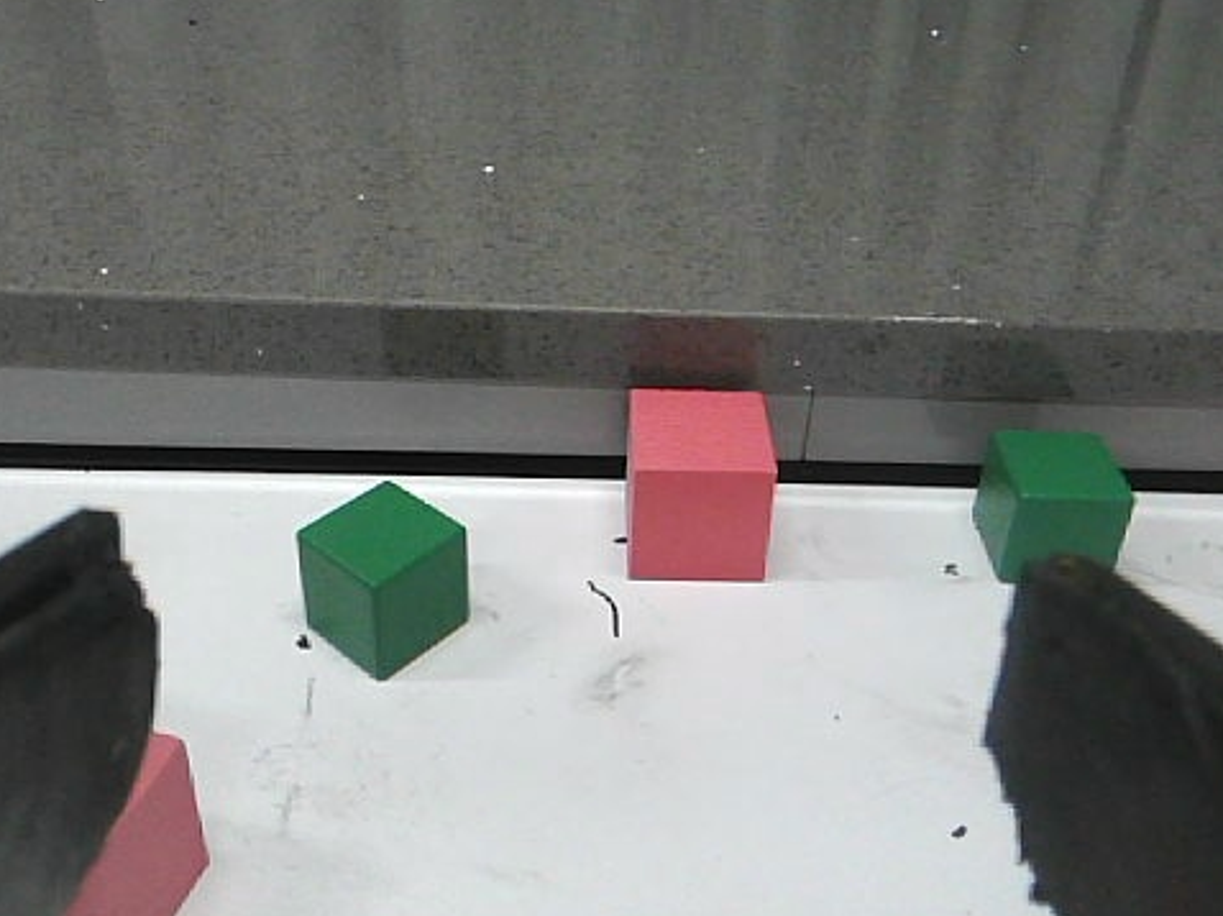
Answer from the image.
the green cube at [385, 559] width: 70 mm
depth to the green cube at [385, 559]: 473 mm
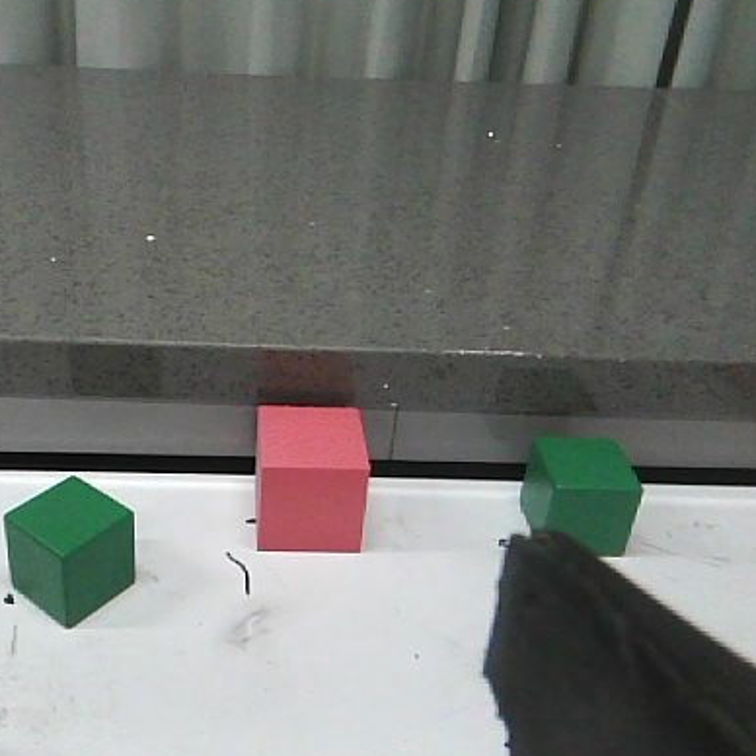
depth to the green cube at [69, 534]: 473 mm
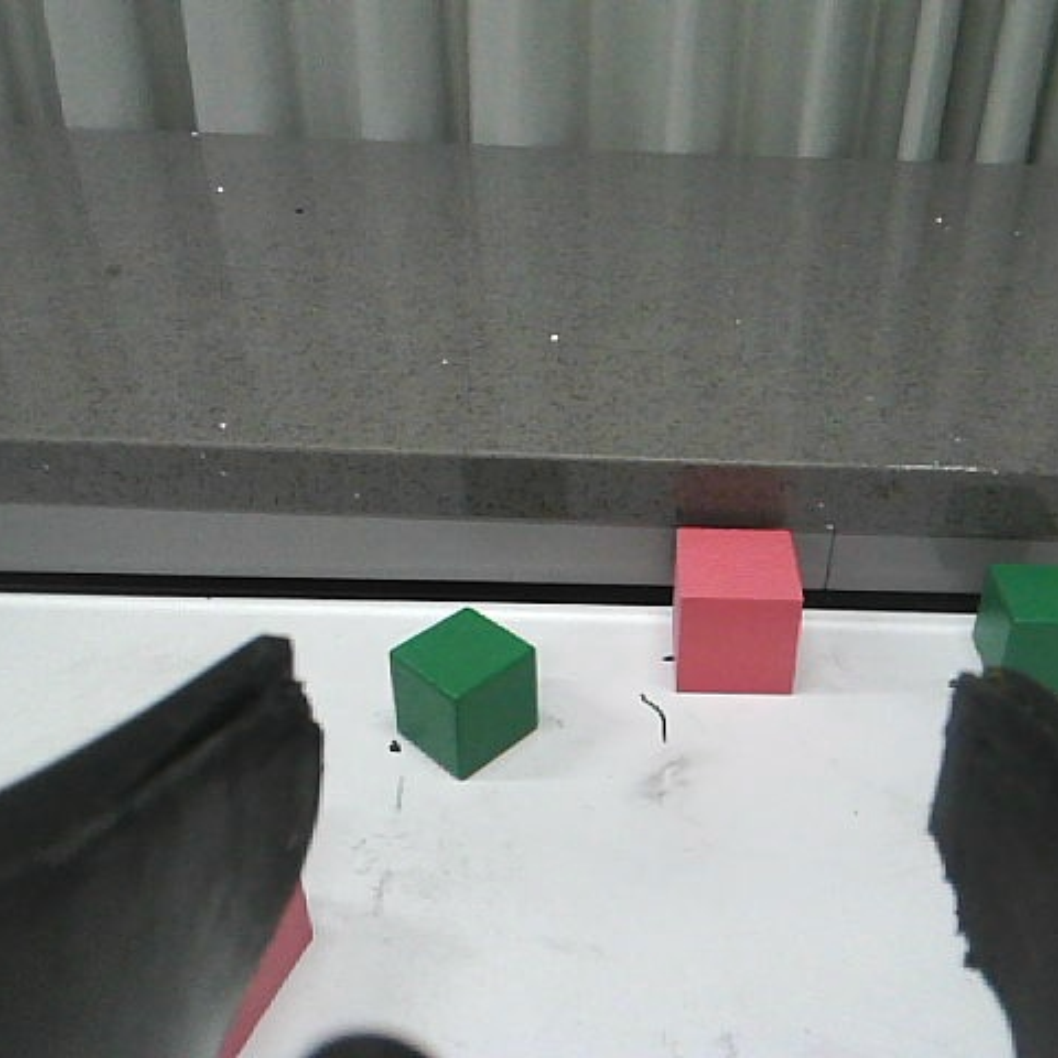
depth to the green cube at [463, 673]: 473 mm
